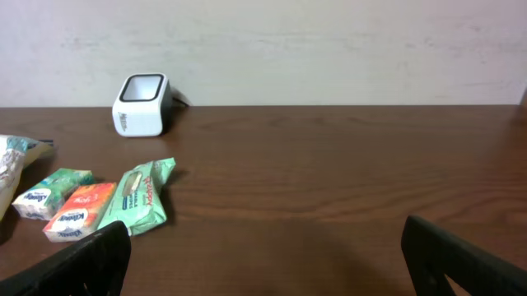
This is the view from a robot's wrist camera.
Is the orange packet at <74, 223> outside the sphere of radius 70 centimeters centered on the gripper fingertips? (Y/N)
Answer:
N
Which way should someone move the mint packet at <136, 206> so it appears centred left-to-right in the photo, with the camera unchanged?
Answer:
right
